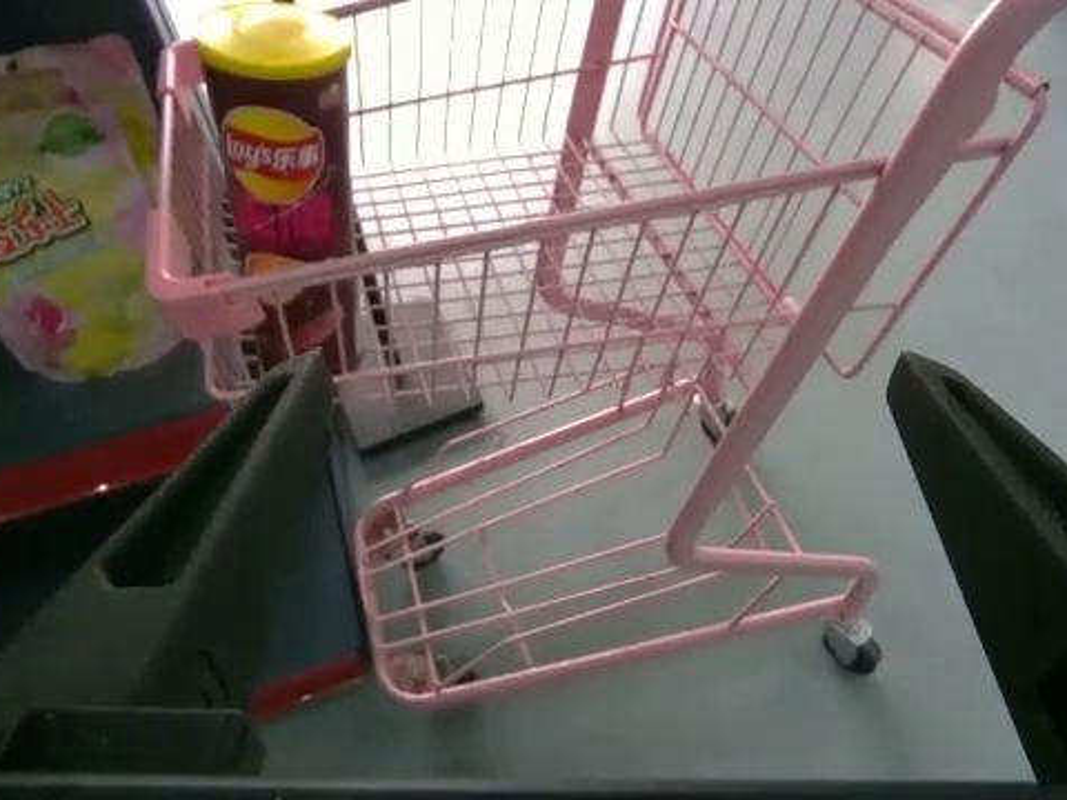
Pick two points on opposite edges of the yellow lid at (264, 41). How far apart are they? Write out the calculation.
True span ≈ 6.4 cm
Edges: (196, 41), (350, 41)
Span in the image = 350 - 196 = 154 px
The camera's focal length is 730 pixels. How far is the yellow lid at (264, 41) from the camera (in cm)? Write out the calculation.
Distance from the camera = focal length * true span / span in the image = 730 * 6.4 / 154 = 30.3 cm
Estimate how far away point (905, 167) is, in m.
0.367
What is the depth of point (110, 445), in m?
0.567
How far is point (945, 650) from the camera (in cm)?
101.8
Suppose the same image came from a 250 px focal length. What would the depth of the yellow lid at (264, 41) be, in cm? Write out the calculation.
Distance from the camera = focal length * true span / span in the image = 250 * 6.4 / 154 = 10.4 cm
